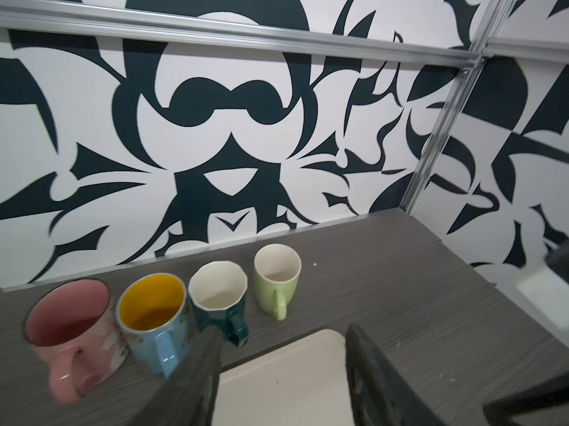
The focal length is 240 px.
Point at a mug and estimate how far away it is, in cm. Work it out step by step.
Location: (79, 305)
Edges: (54, 288), (99, 381)
Size in the image = √((99 - 54)² + (381 - 288)²) = 103 px
Real size ≈ 13.2 cm
Distance = focal length × real size / size in the image = 240 × 13.2 / 103 = 30.8 cm
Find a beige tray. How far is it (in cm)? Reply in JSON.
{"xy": [290, 386], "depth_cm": 36.2}
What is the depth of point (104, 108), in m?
0.378
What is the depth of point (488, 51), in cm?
55.5
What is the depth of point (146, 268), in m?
0.491
